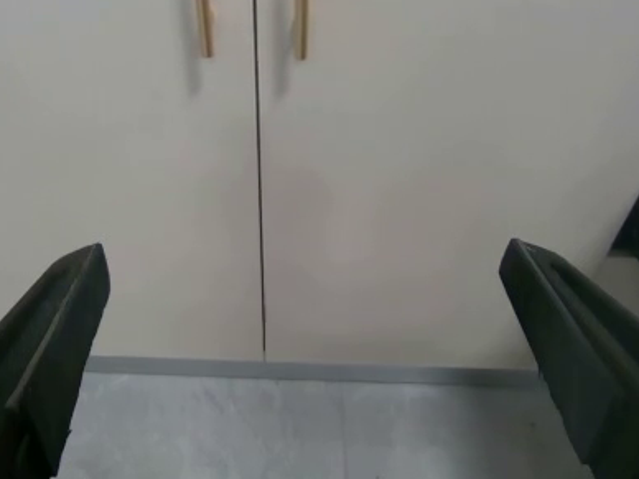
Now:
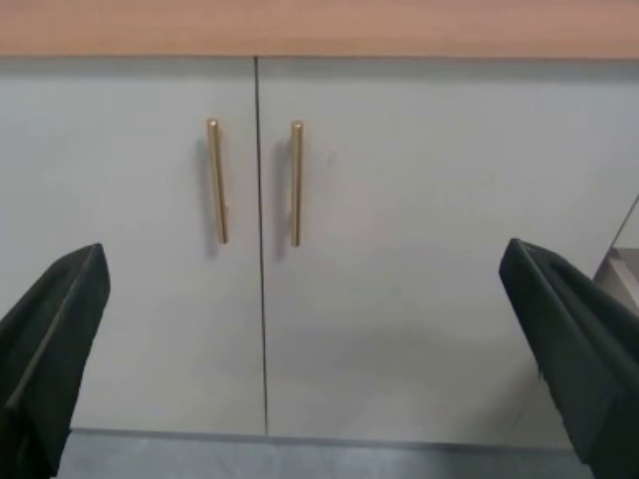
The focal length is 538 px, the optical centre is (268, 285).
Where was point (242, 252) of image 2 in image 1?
[232, 84]
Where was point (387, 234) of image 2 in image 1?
[419, 51]
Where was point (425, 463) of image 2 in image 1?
[449, 399]
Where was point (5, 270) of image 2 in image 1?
out of view
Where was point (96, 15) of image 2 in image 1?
out of view
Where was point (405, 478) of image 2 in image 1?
[426, 415]
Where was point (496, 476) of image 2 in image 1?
[532, 413]
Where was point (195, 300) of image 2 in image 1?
[175, 161]
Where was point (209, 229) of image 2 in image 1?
[191, 46]
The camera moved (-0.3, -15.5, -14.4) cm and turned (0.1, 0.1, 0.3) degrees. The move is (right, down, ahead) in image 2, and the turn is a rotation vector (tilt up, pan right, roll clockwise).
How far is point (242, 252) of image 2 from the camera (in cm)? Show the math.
Same point in image 1: (232, 84)
Lens distortion: small
With the camera's turn undone = (232, 84) rotated by (-0.1, -0.1, -0.3) degrees = (230, 85)
Shift in y = 85 - 252 = -167 px
Pixels from centre = 85 - 285 = -200 px
Depth = (focal length * move down - pixels from centre * move ahead) / shift = (538 * (-15.5) - (-200) * (-14.4)) / (-167) = (-8339 - 2880) / (-167) = -11219 / (-167) = 67.2 cm
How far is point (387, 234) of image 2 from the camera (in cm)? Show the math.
Same point in image 1: (419, 51)
Lens distortion: small
With the camera's turn undone = (419, 51) rotated by (-0.1, -0.1, -0.3) degrees = (417, 51)
Shift in y = 51 - 234 = -183 px
Pixels from centre = 51 - 285 = -234 px
Depth = (focal length * move down - pixels from centre * move ahead) / shift = (538 * (-15.5) - (-234) * (-14.4)) / (-183) = (-8339 - 3369.6) / (-183) = -11708.6 / (-183) = 64.0 cm
